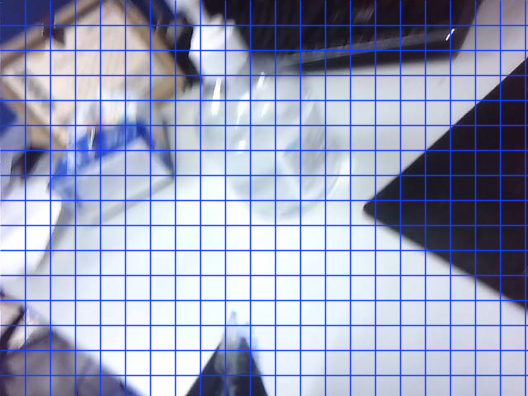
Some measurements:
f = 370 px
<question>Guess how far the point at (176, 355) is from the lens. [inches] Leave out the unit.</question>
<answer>9.0</answer>
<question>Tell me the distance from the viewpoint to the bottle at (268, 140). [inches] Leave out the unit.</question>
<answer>9.0</answer>
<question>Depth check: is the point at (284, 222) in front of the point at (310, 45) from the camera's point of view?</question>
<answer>yes</answer>
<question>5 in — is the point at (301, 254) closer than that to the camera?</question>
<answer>no</answer>
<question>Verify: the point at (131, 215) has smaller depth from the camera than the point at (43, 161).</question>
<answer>yes</answer>
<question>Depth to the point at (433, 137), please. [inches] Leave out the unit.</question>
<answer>10.6</answer>
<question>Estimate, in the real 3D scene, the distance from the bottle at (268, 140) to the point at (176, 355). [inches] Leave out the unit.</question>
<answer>5.6</answer>
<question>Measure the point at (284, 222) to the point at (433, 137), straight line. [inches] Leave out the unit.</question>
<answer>4.8</answer>
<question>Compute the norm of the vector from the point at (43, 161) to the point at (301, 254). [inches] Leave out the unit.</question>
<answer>19.0</answer>
